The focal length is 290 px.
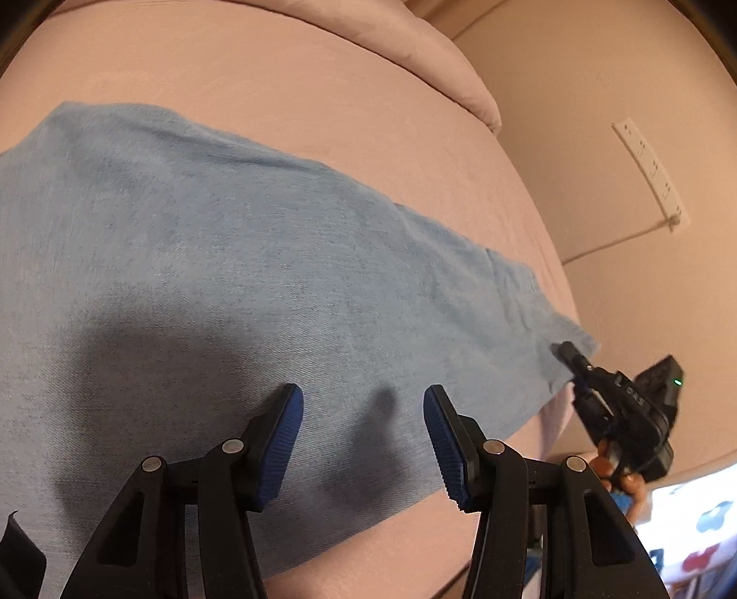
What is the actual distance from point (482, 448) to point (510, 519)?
0.096ft

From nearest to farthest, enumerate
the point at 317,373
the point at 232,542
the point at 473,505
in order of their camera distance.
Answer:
1. the point at 232,542
2. the point at 473,505
3. the point at 317,373

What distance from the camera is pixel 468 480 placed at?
6.5cm

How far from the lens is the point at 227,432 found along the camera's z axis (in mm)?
96

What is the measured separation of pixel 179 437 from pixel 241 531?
6.0cm

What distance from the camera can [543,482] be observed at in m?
0.06

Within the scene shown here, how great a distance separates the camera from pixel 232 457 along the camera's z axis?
0.215ft

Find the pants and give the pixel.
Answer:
(235, 286)

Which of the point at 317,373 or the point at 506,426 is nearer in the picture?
the point at 317,373

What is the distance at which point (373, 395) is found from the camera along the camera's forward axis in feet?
0.46

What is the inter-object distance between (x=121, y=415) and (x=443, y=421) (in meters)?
0.12

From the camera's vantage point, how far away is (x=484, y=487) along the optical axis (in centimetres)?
6.3

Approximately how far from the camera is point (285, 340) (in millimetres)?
122

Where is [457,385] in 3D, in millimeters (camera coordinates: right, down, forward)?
(58, 55, 179)

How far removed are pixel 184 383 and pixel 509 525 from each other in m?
0.11

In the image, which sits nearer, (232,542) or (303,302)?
(232,542)

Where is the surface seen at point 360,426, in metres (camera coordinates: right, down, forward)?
(-0.004, 0.060, 0.130)

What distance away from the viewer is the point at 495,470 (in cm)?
6.5
